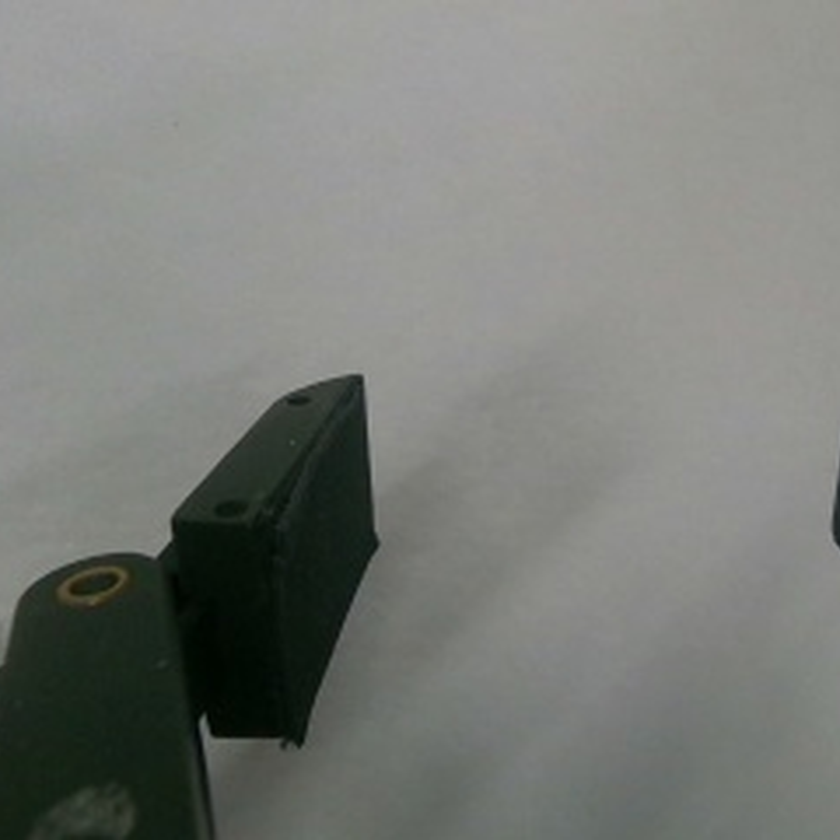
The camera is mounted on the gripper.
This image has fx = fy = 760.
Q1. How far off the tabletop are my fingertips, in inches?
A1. 1.3 inches

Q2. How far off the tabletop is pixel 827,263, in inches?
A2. 0.0 inches

